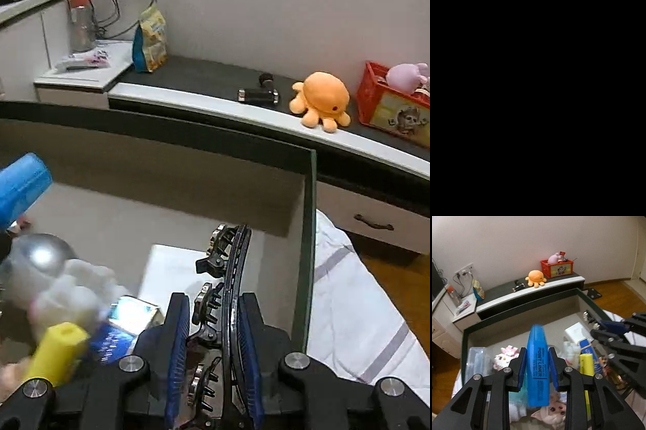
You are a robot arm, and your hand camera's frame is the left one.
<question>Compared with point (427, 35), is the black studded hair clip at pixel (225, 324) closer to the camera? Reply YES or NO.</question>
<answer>YES</answer>
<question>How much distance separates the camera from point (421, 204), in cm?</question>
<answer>87.6 cm from the camera.</answer>
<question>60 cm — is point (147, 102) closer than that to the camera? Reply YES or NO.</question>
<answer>NO</answer>
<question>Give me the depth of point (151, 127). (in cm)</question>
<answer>About 19.4 cm from the camera.</answer>
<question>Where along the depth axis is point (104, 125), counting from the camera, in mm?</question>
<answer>I'd say 198 mm.</answer>
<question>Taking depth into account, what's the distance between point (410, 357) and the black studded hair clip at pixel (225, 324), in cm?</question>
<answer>About 13.7 cm, straight-line.</answer>
